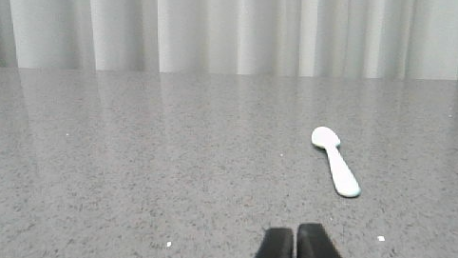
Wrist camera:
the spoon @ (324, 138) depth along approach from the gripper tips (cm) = 39.8
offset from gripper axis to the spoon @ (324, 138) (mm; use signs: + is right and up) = (44, -127)
